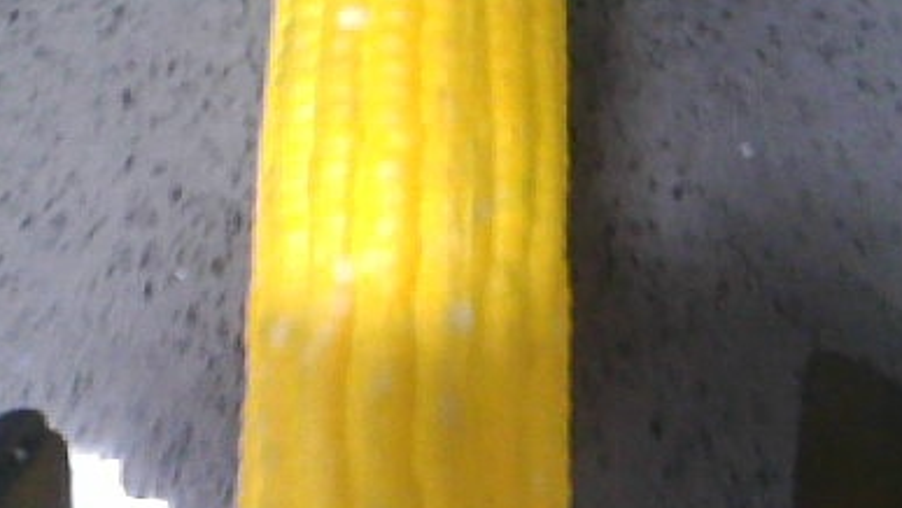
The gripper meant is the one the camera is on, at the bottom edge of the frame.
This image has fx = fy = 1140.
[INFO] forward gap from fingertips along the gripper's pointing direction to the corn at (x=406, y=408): 0.038 metres
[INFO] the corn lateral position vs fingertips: left 0.005 metres
